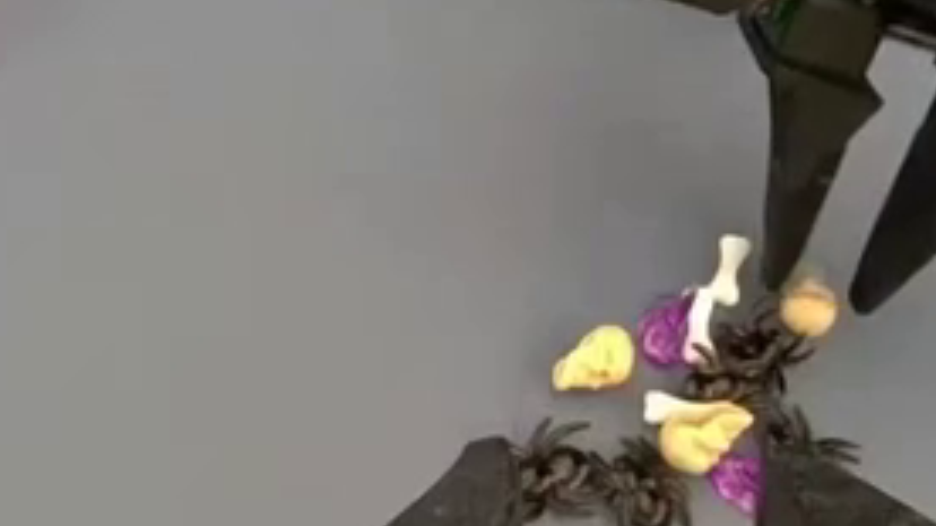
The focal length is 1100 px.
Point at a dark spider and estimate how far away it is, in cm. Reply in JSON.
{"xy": [557, 470], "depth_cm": 27.9}
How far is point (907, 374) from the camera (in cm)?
33.3
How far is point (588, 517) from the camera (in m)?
0.28
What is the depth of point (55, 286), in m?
0.27
